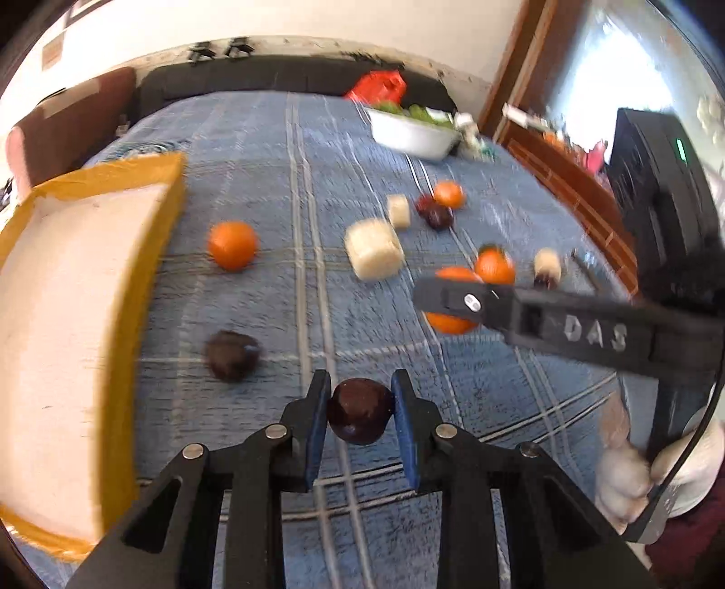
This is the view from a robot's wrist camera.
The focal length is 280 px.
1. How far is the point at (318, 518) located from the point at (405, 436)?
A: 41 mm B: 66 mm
B
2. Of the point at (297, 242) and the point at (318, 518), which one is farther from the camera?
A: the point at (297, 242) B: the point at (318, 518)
A
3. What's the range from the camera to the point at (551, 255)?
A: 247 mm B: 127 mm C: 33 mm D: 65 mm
A
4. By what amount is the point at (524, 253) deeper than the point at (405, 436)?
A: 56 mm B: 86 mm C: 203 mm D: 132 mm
C
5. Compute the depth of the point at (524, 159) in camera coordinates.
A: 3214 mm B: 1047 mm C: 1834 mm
B
